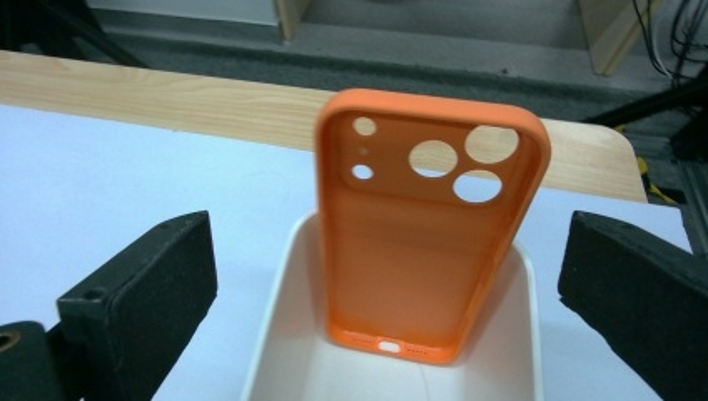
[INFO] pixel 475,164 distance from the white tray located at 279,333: 0.098 m
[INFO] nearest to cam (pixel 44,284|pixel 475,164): pixel 475,164
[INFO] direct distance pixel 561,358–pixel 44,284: 0.329 m
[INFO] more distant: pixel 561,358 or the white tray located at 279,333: pixel 561,358
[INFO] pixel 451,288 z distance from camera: 0.166 m
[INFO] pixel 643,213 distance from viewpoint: 0.258 m
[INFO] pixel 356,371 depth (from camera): 0.204 m
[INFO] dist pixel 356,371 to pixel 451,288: 0.081 m
